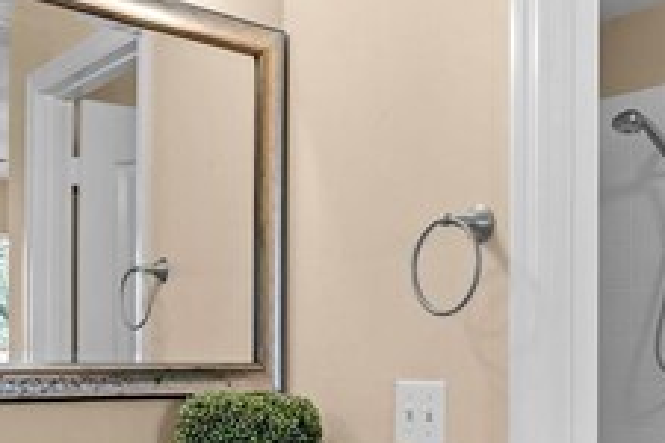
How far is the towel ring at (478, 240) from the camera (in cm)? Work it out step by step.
Edges: (472, 207), (439, 318)
True span ≈ 18.4 cm
Span in pixels = √((472 - 439)² + (318 - 207)²) = 116 px
Focal length ≈ 980 px
Depth = focal length · true span / span in pixels = 980 · 18.4 / 116 = 155.4 cm
